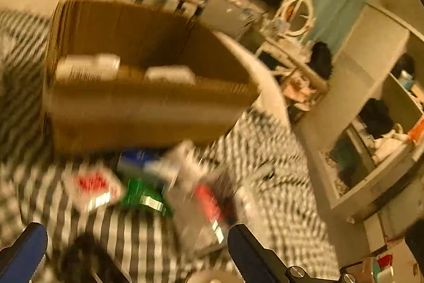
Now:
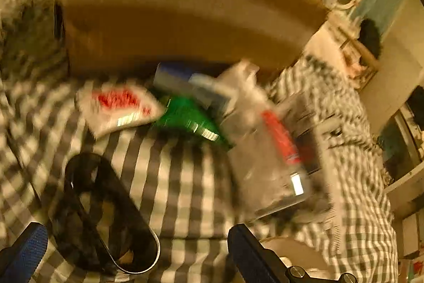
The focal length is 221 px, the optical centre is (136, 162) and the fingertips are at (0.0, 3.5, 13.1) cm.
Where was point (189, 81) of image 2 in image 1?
[143, 168]
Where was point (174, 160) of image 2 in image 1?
[133, 224]
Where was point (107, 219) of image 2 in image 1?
[95, 266]
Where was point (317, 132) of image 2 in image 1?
[240, 191]
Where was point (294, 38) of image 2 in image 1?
[227, 119]
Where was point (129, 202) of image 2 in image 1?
[107, 255]
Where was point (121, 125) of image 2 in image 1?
[97, 206]
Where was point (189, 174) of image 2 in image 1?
[144, 232]
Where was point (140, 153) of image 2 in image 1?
[111, 222]
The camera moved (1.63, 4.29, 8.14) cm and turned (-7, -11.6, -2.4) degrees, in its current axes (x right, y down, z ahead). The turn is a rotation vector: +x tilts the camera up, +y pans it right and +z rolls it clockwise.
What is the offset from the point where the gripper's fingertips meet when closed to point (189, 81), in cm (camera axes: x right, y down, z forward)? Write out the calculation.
Match in image 1: (143, 168)
Lens distortion: too large to triangulate
Depth by eye: about 16.8 cm
Right of the camera: about 4.3 cm
Down from the camera: about -6.6 cm
Offset = (right, down, depth) - fingertips = (4.3, -6.6, 16.8) - (0.0, 3.5, 13.1) = (4.3, -10.1, 3.7) cm
If I closed now, would that point be between the fingertips? no
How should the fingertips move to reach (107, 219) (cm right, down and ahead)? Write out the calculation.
Match in image 1: (95, 266)
Lens distortion: too large to triangulate
Depth by eye: about 14.0 cm
Right of the camera: about -1.9 cm
Down from the camera: about 3.8 cm
Offset = (right, down, depth) - fingertips = (-1.9, 3.8, 14.0) - (0.0, 3.5, 13.1) = (-1.9, 0.3, 0.9) cm
If I closed now, would that point be between the fingertips? maybe
